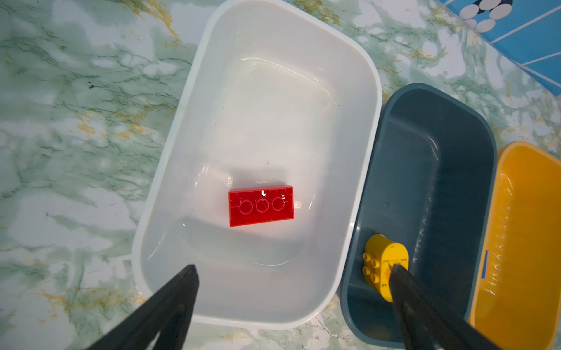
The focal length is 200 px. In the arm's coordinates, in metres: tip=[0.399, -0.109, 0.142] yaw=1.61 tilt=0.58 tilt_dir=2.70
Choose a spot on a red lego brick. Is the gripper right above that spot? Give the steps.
Red lego brick: pixel (263, 204)
Where the gripper would land: (259, 221)
Error right in the picture: about 0.005 m
Error up in the picture: about 0.016 m
Picture right, in the arm's axes = (cos(yaw), sin(yaw)) = (cos(1.61), sin(1.61)) = (-0.039, 0.999)
Picture up, in the arm's axes = (-sin(yaw), cos(yaw)) = (-0.999, -0.039)
Move = error right * picture right + error up * picture up = 0.005 * (-0.039, 0.999) + 0.016 * (-0.999, -0.039) = (-0.016, 0.004) m
New position = tip + move = (0.399, -0.109) + (-0.016, 0.004) = (0.383, -0.105) m
Length of the move = sqrt((-0.016)^2 + 0.004^2) = 0.016 m
Lined up (within 0.02 m)? 0.016 < 0.02, so yes
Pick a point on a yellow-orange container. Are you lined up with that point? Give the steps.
Yellow-orange container: pixel (515, 309)
Where the gripper would land: (259, 221)
Error right in the picture: about 0.372 m
Error up in the picture: about -0.146 m
Picture right, in the arm's axes = (cos(yaw), sin(yaw)) = (cos(1.61), sin(1.61)) = (-0.039, 0.999)
Picture up, in the arm's axes = (-sin(yaw), cos(yaw)) = (-0.999, -0.039)
Move = error right * picture right + error up * picture up = 0.372 * (-0.039, 0.999) + (-0.146) * (-0.999, -0.039) = (0.131, 0.377) m
New position = tip + move = (0.399, -0.109) + (0.131, 0.377) = (0.530, 0.268) m
Length of the move = sqrt(0.131^2 + 0.377^2) = 0.399 m
Lined up (within 0.02 m)? 0.399 >= 0.02, so no
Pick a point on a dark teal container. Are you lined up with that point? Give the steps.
Dark teal container: pixel (427, 192)
Where the gripper would land: (259, 221)
Error right in the picture: about 0.239 m
Error up in the picture: about 0.018 m
Picture right, in the arm's axes = (cos(yaw), sin(yaw)) = (cos(1.61), sin(1.61)) = (-0.039, 0.999)
Picture up, in the arm's axes = (-sin(yaw), cos(yaw)) = (-0.999, -0.039)
Move = error right * picture right + error up * picture up = 0.239 * (-0.039, 0.999) + 0.018 * (-0.999, -0.039) = (-0.027, 0.238) m
New position = tip + move = (0.399, -0.109) + (-0.027, 0.238) = (0.372, 0.129) m
Length of the move = sqrt((-0.027)^2 + 0.238^2) = 0.240 m
Lined up (within 0.02 m)? 0.240 >= 0.02, so no
